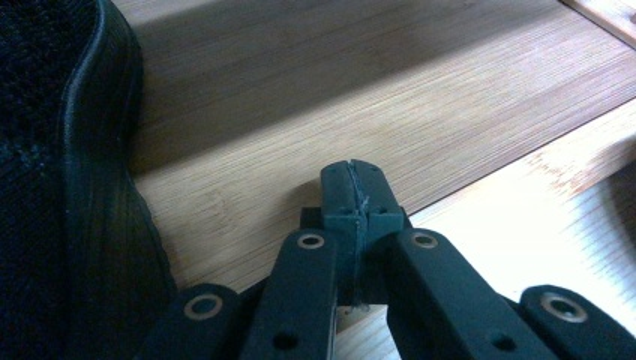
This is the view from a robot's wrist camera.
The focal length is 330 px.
Which object lies further away from the lens, the spot at pixel (362,212) or the spot at pixel (228,89)?
spot at pixel (228,89)

Which one is closer up, the spot at pixel (486,27) or the spot at pixel (120,134)?
spot at pixel (120,134)

What's the distance to the spot at pixel (104,345) from the camera position in meters?
0.083

So how far away from us is the spot at pixel (308,171) in this picture in meters?
0.125

